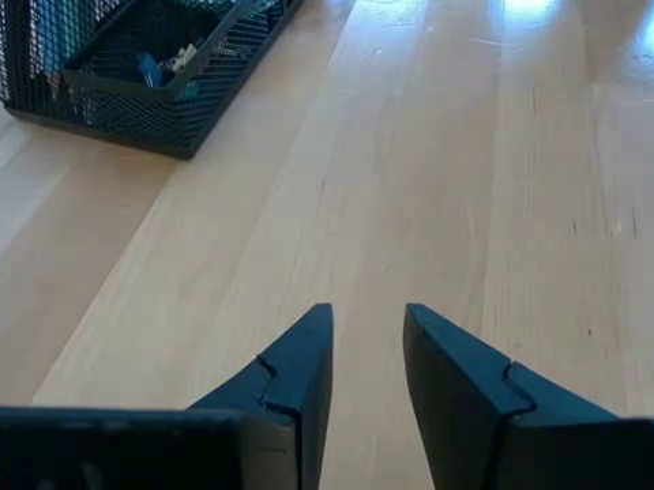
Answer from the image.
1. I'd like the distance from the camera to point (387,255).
17.4 cm
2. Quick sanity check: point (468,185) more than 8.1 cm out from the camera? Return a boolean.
True
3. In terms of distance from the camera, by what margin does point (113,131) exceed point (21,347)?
5.2 cm
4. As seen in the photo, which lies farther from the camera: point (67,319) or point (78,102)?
Point (78,102)
